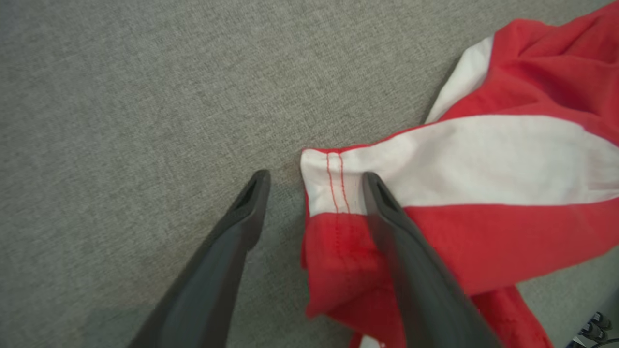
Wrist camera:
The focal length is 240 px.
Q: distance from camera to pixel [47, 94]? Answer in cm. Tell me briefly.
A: Pixel [47, 94] appears at a camera distance of 9 centimeters.
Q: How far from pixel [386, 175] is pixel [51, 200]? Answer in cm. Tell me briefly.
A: The distance separating pixel [51, 200] and pixel [386, 175] is roughly 13 centimeters.
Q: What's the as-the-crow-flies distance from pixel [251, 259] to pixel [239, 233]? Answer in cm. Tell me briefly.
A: In the real scene, pixel [251, 259] and pixel [239, 233] are separated by 3 centimeters, point to point.
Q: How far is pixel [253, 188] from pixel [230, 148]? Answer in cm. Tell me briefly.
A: The direct distance between pixel [253, 188] and pixel [230, 148] works out to 2 centimeters.
